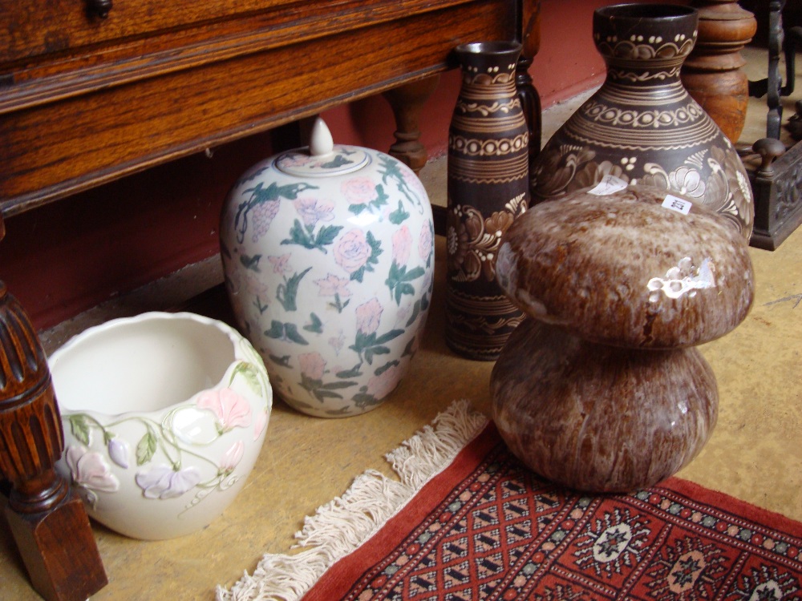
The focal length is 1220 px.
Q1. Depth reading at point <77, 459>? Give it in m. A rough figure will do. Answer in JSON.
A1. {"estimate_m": 1.1}

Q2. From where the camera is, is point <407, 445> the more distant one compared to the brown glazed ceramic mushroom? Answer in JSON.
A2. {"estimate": true}

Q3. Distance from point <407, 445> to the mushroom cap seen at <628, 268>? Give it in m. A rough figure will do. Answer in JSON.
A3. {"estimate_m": 0.3}

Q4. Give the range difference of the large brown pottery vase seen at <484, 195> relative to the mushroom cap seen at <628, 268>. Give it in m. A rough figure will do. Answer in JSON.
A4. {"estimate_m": 0.3}

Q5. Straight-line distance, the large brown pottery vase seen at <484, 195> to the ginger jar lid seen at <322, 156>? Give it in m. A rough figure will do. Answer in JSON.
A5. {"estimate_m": 0.2}

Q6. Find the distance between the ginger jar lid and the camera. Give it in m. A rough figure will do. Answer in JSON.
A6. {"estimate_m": 1.3}

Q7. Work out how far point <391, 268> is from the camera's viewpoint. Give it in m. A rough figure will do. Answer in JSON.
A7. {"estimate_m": 1.3}

